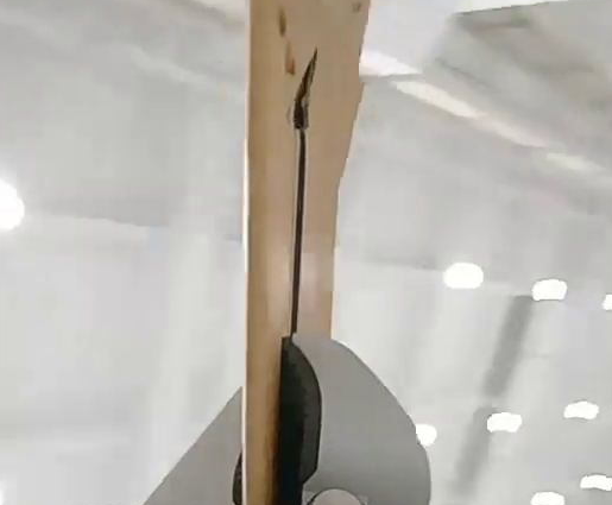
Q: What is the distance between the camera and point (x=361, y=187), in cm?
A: 438
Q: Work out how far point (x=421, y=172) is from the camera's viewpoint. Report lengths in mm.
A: 4651
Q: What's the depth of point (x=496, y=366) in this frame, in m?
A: 5.11
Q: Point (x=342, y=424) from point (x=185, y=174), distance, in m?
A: 3.81
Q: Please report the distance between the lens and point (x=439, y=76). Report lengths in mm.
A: 4537
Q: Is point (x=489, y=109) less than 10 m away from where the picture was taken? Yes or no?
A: Yes.
